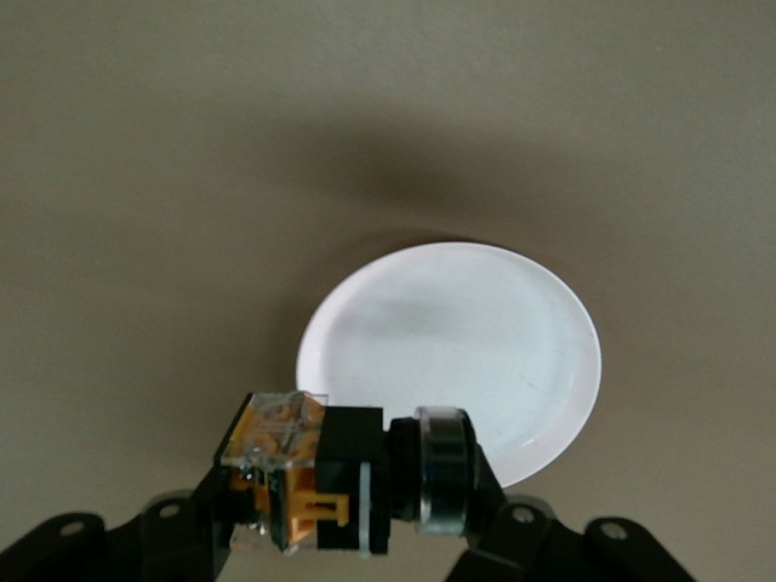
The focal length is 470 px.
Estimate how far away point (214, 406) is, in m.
0.32
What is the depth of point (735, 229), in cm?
26.5
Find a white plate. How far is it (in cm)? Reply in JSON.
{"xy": [467, 326], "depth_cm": 28.8}
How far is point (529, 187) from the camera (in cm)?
25.7
